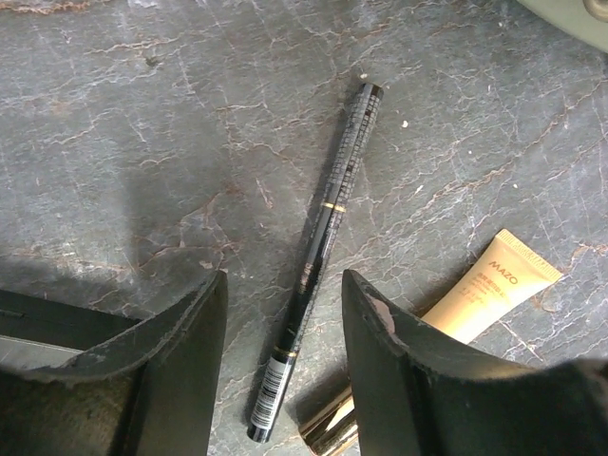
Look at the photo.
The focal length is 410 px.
less depth (pixel x=104, y=135 vs pixel x=460, y=88) - pixel x=104, y=135
camera-to-pixel x=115, y=118 distance - 5.3 inches
pixel x=176, y=164 range from camera - 5.6 inches
